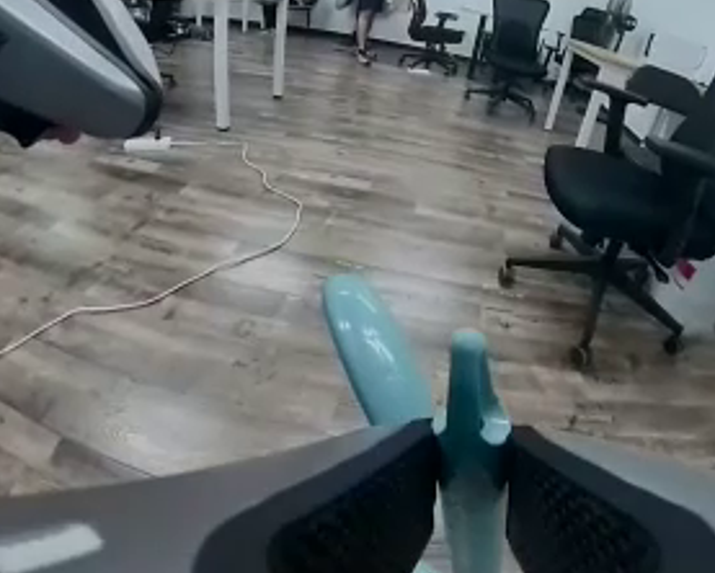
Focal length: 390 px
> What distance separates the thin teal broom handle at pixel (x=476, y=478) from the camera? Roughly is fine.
105mm.
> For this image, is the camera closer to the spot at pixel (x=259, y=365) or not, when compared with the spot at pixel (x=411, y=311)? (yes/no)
Yes.
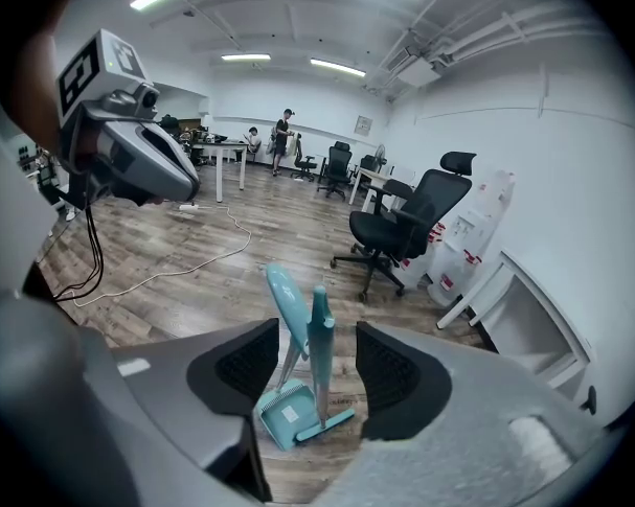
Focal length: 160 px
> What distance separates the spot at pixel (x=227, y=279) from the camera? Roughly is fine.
966mm.
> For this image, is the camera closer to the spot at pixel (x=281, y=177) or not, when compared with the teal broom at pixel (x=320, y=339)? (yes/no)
No.
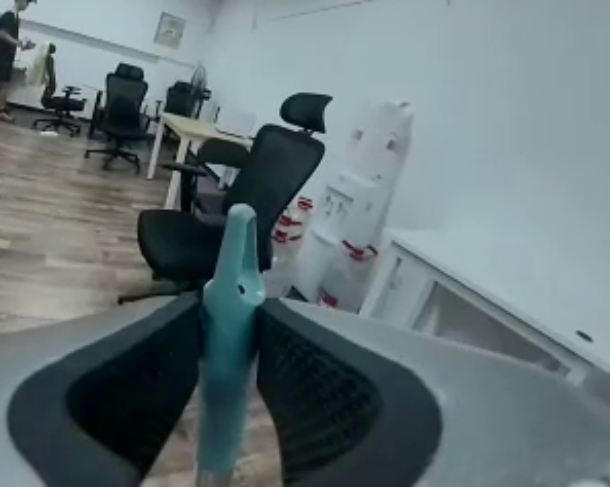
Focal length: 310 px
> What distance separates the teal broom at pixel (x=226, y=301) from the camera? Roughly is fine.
102mm.
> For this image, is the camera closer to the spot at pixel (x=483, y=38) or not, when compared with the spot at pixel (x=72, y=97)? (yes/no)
Yes.
